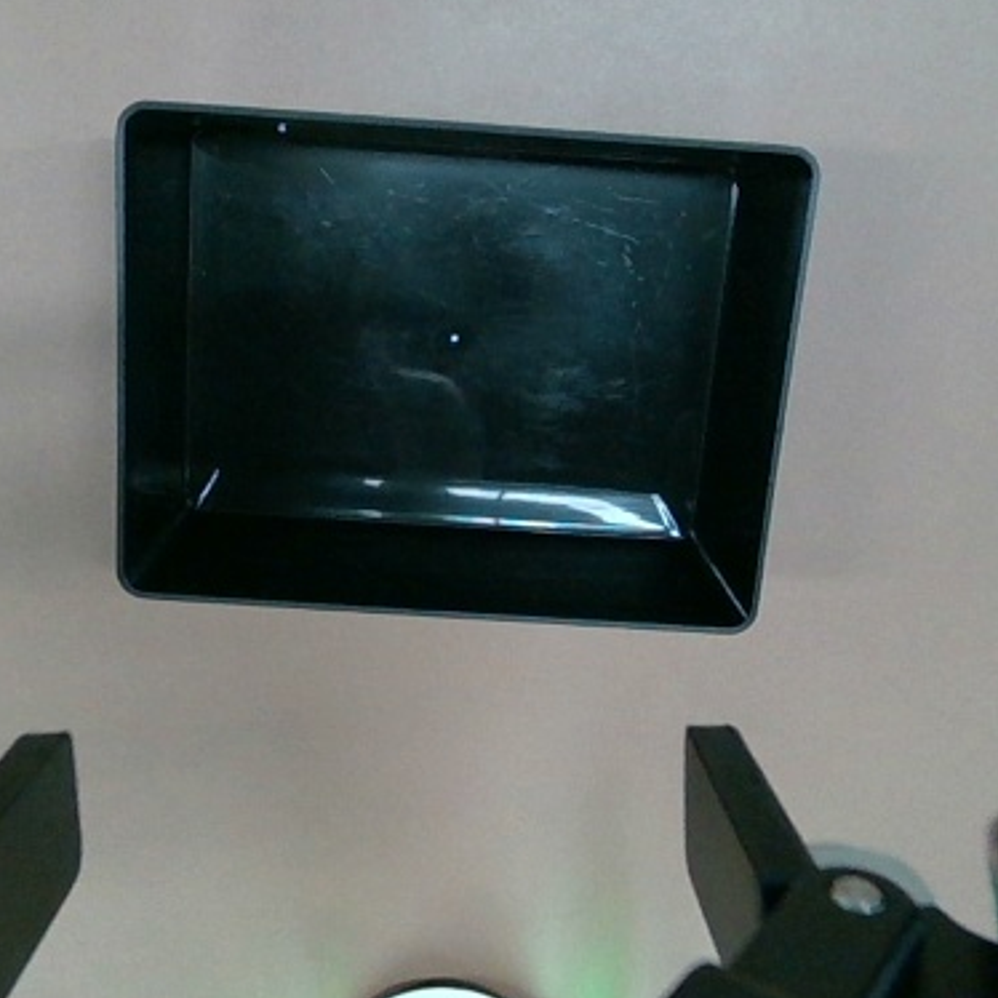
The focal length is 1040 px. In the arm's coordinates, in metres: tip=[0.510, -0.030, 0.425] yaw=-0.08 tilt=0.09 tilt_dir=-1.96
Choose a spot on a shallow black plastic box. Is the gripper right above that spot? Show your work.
Shallow black plastic box: pixel (446, 366)
Spot straight below the gripper: (444, 321)
Offset right in the image ≈ 0.001 m
Offset up in the image ≈ -0.027 m
Image right, in the arm's axes = (cos(yaw), sin(yaw)) = (cos(-0.08), sin(-0.08)) = (0.997, -0.080)
Image up, in the arm's axes = (-sin(yaw), cos(yaw)) = (0.080, 0.997)
Move = offset right × image right + offset up × image up = 0.001 × (0.997, -0.080) + (-0.027) × (0.080, 0.997) = (-0.001, -0.027) m
Goal = tip + move = (0.510, -0.030) + (-0.001, -0.027) = (0.509, -0.057) m
Length of the move = √((-0.001)² + (-0.027)²) = 0.027 m
Lined up (within 0.02 m)? 0.027 ≥ 0.02, so no
